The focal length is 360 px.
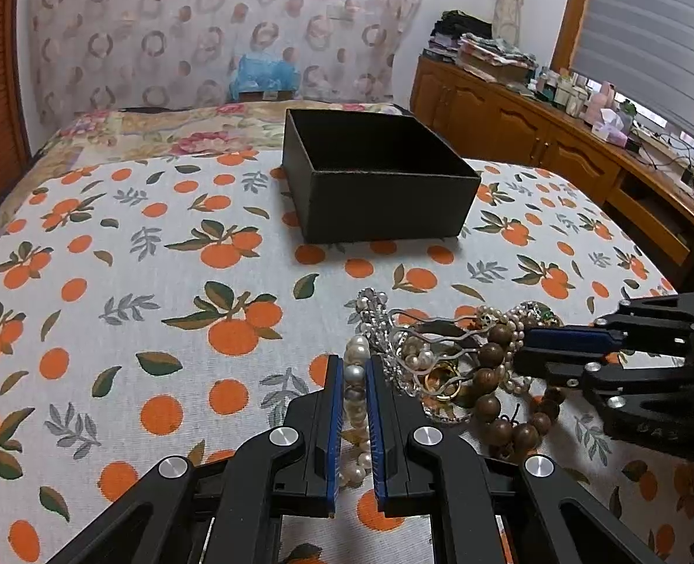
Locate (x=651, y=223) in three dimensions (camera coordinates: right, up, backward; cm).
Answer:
(106.3, 20.0, -91.0)

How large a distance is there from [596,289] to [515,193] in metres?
0.156

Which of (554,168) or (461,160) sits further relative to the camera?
(554,168)

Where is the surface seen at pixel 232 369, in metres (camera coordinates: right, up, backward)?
(-0.058, -0.044, -0.171)

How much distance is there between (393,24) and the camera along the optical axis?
5.724 ft

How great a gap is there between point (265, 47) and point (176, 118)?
36.28 inches

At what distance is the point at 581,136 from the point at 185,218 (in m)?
1.471

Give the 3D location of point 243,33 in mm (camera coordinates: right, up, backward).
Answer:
(-586, 1375, -1587)

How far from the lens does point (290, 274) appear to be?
22.6 centimetres

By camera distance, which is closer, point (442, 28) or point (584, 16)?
point (584, 16)

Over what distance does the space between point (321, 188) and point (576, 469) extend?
226mm

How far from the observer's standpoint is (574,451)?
15.7 centimetres

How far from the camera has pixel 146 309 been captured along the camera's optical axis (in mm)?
187

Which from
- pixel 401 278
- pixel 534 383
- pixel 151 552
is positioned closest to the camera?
pixel 151 552

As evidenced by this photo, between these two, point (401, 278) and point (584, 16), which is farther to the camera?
point (584, 16)

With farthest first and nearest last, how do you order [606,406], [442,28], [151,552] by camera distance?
[442,28] → [606,406] → [151,552]

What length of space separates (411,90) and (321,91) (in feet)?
2.059

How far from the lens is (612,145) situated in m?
1.074

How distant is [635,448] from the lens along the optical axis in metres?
0.156

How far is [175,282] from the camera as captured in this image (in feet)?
0.673

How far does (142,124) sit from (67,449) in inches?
51.56

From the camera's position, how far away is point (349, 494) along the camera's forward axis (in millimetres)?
135

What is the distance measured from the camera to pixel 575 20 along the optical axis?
4.161ft
